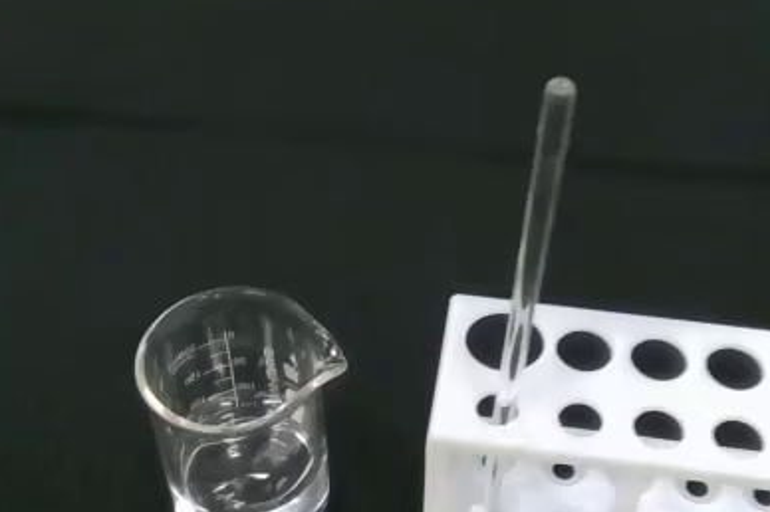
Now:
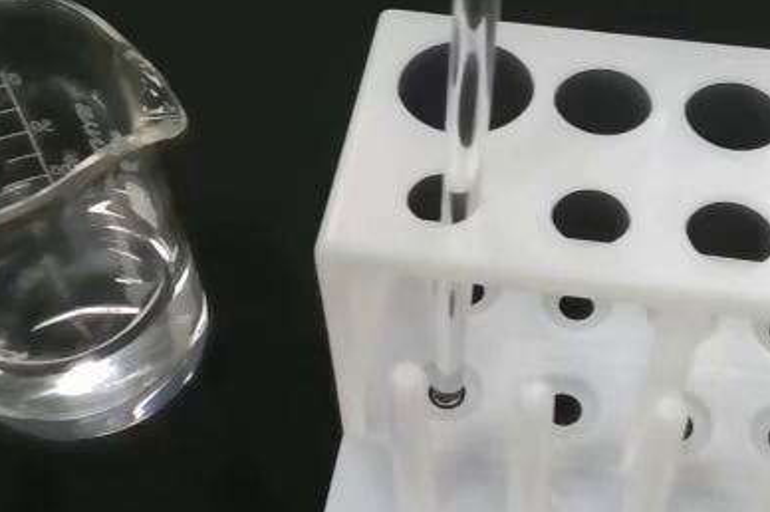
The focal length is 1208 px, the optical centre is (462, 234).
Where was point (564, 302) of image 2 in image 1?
[556, 468]
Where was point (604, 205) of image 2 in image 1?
[587, 412]
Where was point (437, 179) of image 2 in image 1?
[492, 397]
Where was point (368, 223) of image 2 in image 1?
[454, 423]
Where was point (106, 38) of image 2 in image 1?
[298, 315]
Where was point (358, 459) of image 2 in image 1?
out of view
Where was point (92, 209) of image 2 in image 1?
[293, 415]
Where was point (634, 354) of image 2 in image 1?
[601, 501]
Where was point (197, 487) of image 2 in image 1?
out of view
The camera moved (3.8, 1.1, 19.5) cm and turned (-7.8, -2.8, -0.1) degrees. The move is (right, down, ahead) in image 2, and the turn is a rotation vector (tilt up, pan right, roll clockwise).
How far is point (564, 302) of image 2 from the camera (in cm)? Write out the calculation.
In image 1: (556, 468)
Lens distortion: small
Without the rotation = (556, 468) rotated by (7.8, 2.8, 0.1) degrees = (613, 302)
Disparity in x = 613 − 564 = 49 px
Pixels from centre = 613 − 462 = 151 px
Depth = (focal length × move right − pixels from centre × move ahead) ÷ disparity = (1208 × 3.8 − 151 × 19.5) ÷ 49 = (4590.4 − 2944.5) ÷ 49 = 1645.9 ÷ 49 = 33.6 cm
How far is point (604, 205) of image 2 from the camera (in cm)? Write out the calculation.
In image 1: (587, 412)
Lens distortion: small
Without the rotation = (587, 412) rotated by (7.8, 2.8, 0.1) degrees = (645, 247)
Disparity in y = 247 − 205 = 42 px
Pixels from centre = 247 − 234 = 13 px
Depth = (focal length × move down − pixels from centre × move ahead) ÷ disparity = (1208 × 1.1 − 13 × 19.5) ÷ 42 = (1328.8 − 253.5) ÷ 42 = 1075.3 ÷ 42 = 25.6 cm
